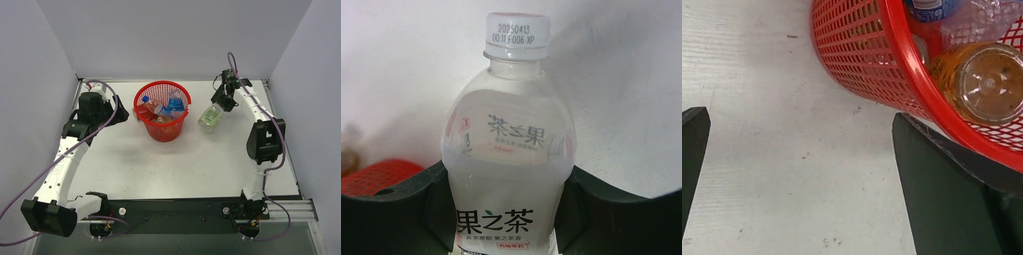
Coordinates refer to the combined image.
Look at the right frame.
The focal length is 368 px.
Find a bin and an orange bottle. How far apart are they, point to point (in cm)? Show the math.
Bin: pixel (859, 26), depth ≈ 25.6 cm
Orange bottle: pixel (986, 81), depth ≈ 26.9 cm
Offset across the image ≈ 10.3 cm
Depth offset = 26.9 − 25.6 = 1.3 cm
Total distance = √(offset across the image² + depth offset²) = √(10.3² + 1.3²) = 10.4 cm
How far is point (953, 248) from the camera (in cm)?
8.6
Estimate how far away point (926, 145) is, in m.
0.106
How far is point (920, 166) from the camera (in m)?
0.111
